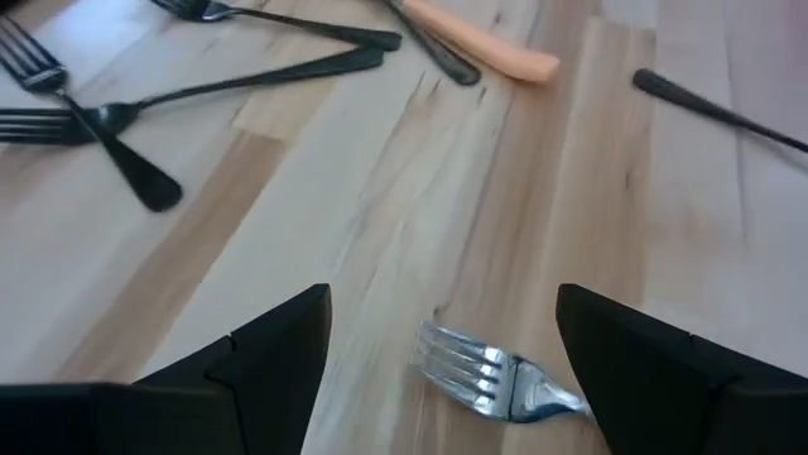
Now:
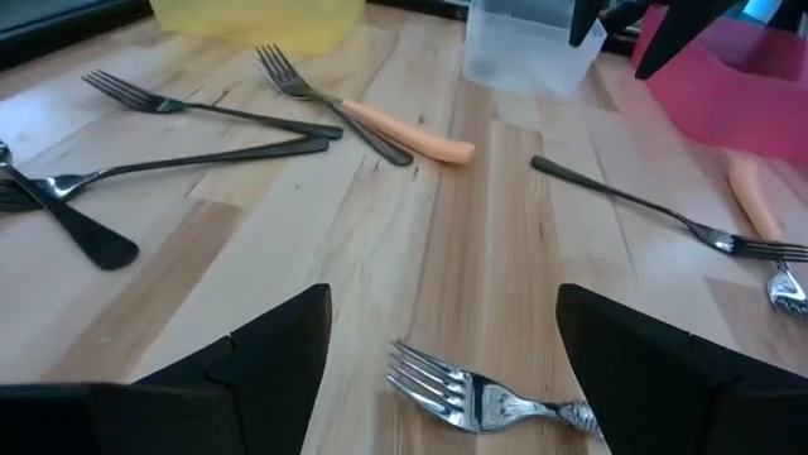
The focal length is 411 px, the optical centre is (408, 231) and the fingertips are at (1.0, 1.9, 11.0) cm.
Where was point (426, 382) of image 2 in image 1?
[455, 365]
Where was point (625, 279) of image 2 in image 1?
[731, 245]
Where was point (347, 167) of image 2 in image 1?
[402, 88]
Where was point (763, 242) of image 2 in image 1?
out of view
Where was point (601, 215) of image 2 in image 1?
[717, 156]
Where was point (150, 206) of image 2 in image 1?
[195, 138]
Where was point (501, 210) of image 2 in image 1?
[582, 147]
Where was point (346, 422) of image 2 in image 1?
[371, 393]
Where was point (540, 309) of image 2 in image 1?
[609, 278]
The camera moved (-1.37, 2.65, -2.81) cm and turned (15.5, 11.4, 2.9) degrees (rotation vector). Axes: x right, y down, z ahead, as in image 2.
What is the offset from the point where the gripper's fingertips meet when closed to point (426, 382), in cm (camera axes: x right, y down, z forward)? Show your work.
Match in image 1: (455, 365)
Lens distortion: small
Without the rotation = (455, 365) rotated by (-15.5, -11.4, -2.9) degrees = (384, 502)
Shift in y = 502 - 382 = 120 px
Pixels from centre = 502 - 231 = 271 px
Depth = (focal length · move down - pixels from centre · move ahead) / shift = (411 · 2.65 - 271 · (-2.81)) / 120 = (1089.15 - (-761.51)) / 120 = 1850.66 / 120 = 15.4 cm
Right of the camera = (x - centre x) · depth / focal length = (426 - 408) · 15.4 / 411 = 0.7 cm
Down from the camera = (y - centre y) · depth / focal length = (382 - 231) · 15.4 / 411 = 5.7 cm
Offset = (right, down, depth) - fingertips = (0.7, 5.7, 15.4) - (1.0, 1.9, 11.0) = (-0.3, 3.8, 4.4) cm
Would closing now pinch that exact spot? no
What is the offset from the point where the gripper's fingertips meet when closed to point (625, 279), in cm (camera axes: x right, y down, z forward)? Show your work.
Match in image 1: (731, 245)
Lens distortion: small
Without the rotation = (731, 245) rotated by (-15.5, -11.4, -2.9) degrees = (627, 338)
Shift in y = 338 - 279 = 59 px
Pixels from centre = 338 - 231 = 107 px
Depth = (focal length · move down - pixels from centre · move ahead) / shift = (411 · 2.65 - 107 · (-2.81)) / 59 = (1089.15 - (-300.67)) / 59 = 1389.82 / 59 = 23.6 cm
Right of the camera = (x - centre x) · depth / focal length = (625 - 408) · 23.6 / 411 = 12.5 cm
Down from the camera = (y - centre y) · depth / focal length = (279 - 231) · 23.6 / 411 = 2.8 cm
Offset = (right, down, depth) - fingertips = (12.5, 2.8, 23.6) - (1.0, 1.9, 11.0) = (11.5, 0.9, 12.6) cm
Would closing now pinch that exact spot? no
